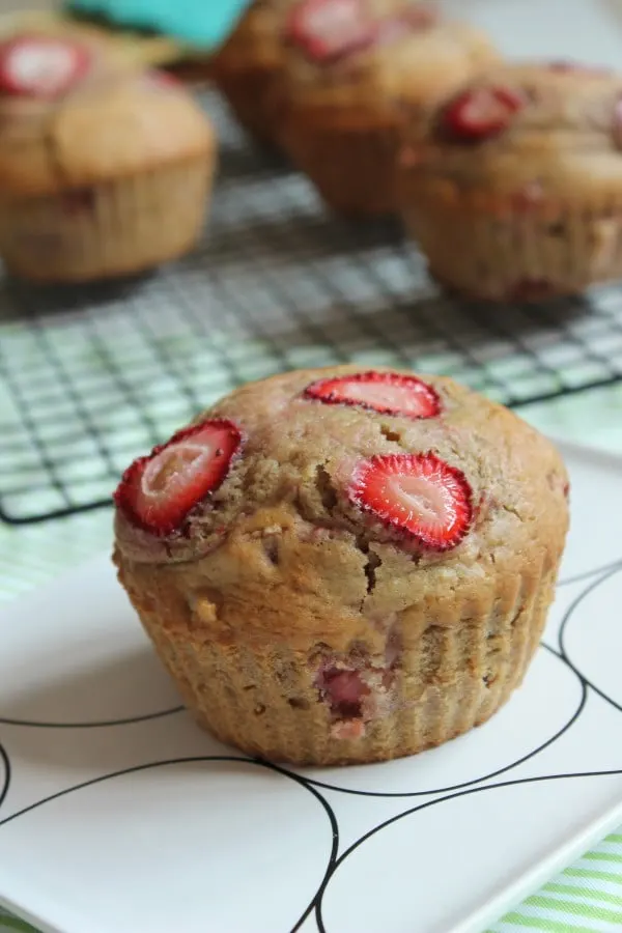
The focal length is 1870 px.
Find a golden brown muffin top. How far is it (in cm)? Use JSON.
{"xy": [339, 471], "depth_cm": 29.6}
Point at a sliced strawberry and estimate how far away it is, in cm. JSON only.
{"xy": [378, 393], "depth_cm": 31.5}
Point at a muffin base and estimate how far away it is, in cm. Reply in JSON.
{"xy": [410, 700], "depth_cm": 30.0}
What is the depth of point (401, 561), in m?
0.288
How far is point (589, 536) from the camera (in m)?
0.346
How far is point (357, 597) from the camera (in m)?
0.288
